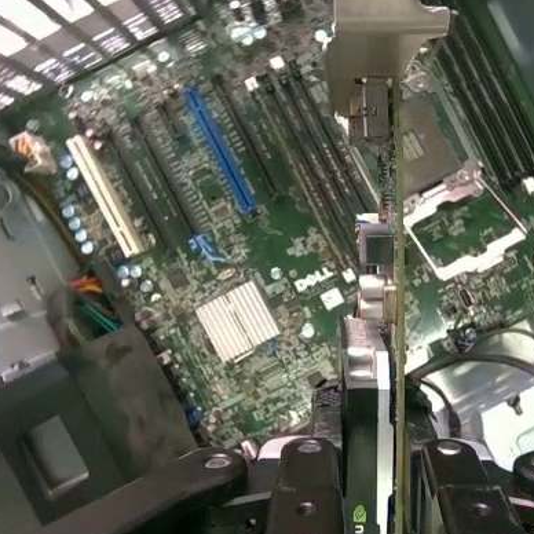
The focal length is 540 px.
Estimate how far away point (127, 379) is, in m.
0.30
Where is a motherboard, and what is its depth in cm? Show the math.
Position in the image: (204, 172)
Opposite edges: (104, 282), (514, 63)
Apparent size = √((514 − 104)² + (282 − 63)²) = 465 px
Real size ≈ 31.3 cm
Distance from the camera = focal length × real size ÷ apparent size = 540 × 31.3 ÷ 465 = 36.3 cm
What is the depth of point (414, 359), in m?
0.38
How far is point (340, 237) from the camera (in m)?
0.37
